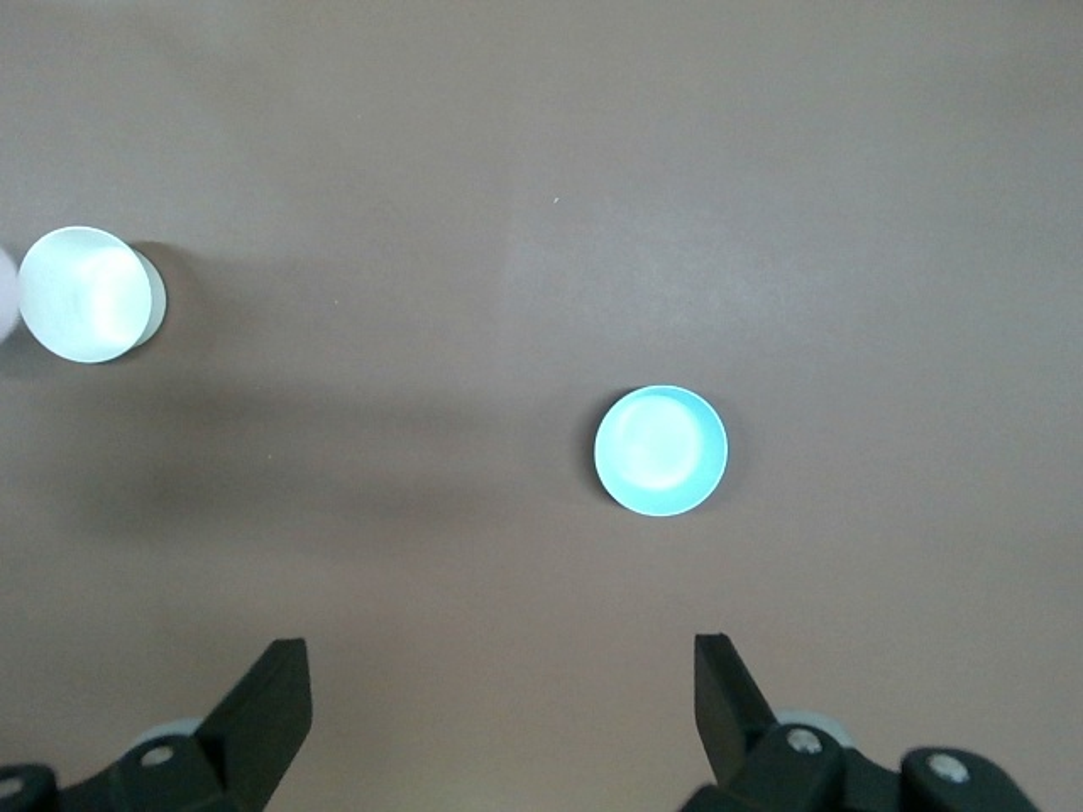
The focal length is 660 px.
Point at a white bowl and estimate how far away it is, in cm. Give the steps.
Position in the image: (90, 293)
Edge pixels: (93, 227), (93, 362)
Span in the image = 362 − 227 = 135 px
Physical span ≈ 12.1 cm
Depth = focal length × physical span / span in the image = 660 × 12.1 / 135 = 59.2 cm
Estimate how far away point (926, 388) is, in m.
0.619
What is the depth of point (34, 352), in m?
0.632
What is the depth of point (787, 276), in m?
0.610
